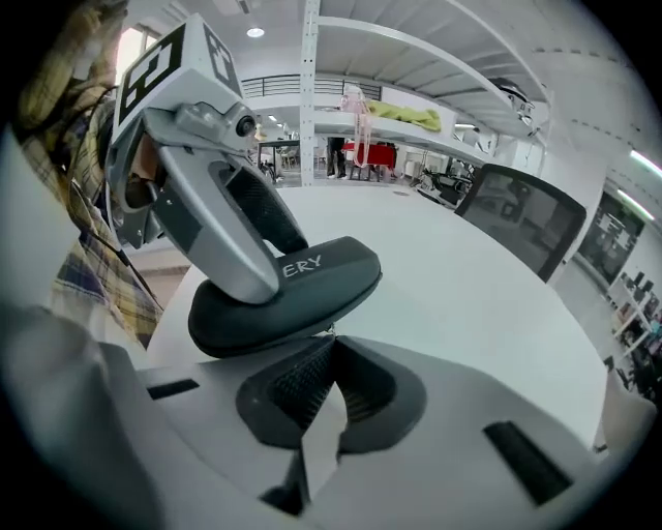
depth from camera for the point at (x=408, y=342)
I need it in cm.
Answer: 12.8
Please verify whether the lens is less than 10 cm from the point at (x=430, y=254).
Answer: No
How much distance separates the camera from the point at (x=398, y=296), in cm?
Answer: 17.1
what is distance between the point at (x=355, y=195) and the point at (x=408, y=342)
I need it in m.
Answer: 0.450
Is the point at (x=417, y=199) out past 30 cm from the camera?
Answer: Yes
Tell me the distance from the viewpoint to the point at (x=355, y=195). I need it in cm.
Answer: 47.7
